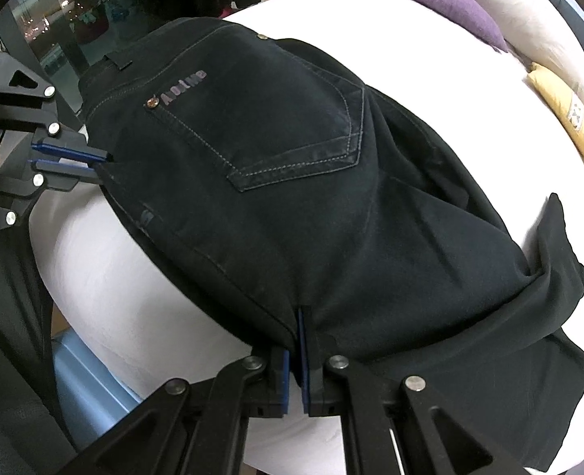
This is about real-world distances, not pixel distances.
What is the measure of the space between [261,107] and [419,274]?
5.89 inches

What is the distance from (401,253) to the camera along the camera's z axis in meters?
0.144

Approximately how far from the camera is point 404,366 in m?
0.127

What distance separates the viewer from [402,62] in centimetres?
20.0

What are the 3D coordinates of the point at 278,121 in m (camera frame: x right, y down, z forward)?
(-0.009, -0.076, 0.152)

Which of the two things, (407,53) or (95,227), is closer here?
(95,227)

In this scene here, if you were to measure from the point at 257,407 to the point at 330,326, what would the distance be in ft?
0.225

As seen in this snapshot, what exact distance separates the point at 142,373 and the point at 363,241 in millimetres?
165

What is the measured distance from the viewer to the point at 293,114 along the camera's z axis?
0.504 feet

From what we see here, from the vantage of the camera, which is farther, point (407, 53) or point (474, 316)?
point (407, 53)

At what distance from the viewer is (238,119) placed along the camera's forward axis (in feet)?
0.495

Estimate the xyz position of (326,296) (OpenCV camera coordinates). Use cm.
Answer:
(1.8, 3.1, 12.9)

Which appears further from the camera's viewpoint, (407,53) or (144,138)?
(407,53)

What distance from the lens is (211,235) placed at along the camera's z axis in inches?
5.07

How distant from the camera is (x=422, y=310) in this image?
133mm

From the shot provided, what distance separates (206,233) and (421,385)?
12.0cm

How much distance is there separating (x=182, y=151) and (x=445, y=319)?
20.2cm

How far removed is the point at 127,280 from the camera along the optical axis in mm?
134

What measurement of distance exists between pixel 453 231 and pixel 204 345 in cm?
18.1

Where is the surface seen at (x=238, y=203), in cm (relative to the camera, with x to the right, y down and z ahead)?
(-3.0, -1.9, 13.8)

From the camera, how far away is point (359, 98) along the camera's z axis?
166 millimetres
